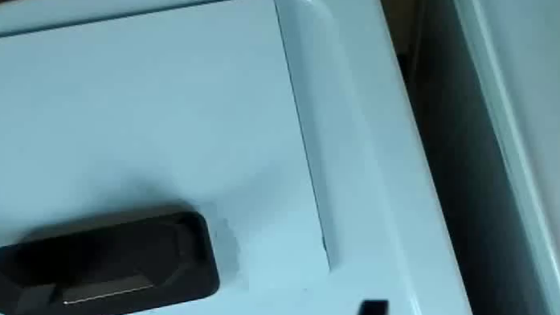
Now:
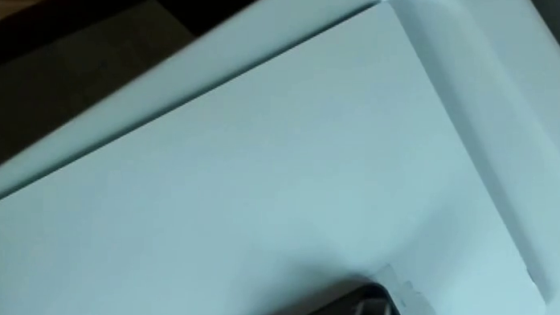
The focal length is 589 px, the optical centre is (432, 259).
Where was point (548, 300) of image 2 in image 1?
[333, 266]
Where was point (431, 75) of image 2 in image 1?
[291, 63]
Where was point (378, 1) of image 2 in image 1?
out of view
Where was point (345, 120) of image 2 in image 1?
[210, 78]
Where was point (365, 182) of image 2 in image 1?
[212, 131]
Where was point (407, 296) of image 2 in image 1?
[221, 230]
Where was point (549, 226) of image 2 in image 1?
[351, 209]
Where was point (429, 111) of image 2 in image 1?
[280, 91]
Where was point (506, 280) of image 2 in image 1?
[303, 241]
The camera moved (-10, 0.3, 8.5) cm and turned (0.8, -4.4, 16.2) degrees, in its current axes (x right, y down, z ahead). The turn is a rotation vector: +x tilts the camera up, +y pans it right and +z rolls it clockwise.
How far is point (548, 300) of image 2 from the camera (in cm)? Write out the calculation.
Same point in image 1: (333, 266)
Lens distortion: small
With the camera's turn undone = (333, 266) rotated by (-0.8, 4.4, -16.2) degrees = (385, 295)
Disparity in x = 385 - 548 = -163 px
Pixels from centre = 385 - 432 = -47 px
Depth = (focal length × move right - pixels from centre × move ahead) / disparity = (589 × (-10) - (-47) × 8.5) / (-163) = (-5890 - (-399.5)) / (-163) = -5490.5 / (-163) = 33.7 cm
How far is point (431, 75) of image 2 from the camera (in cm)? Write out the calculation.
Same point in image 1: (291, 63)
Lens distortion: small
With the camera's turn undone = (291, 63) rotated by (-0.8, 4.4, -16.2) degrees = (291, 115)
Disparity in x = 291 - 431 = -140 px
Pixels from centre = 291 - 432 = -141 px
Depth = (focal length × move right - pixels from centre × move ahead) / disparity = (589 × (-10) - (-141) × 8.5) / (-140) = (-5890 - (-1198.5)) / (-140) = -4691.5 / (-140) = 33.5 cm
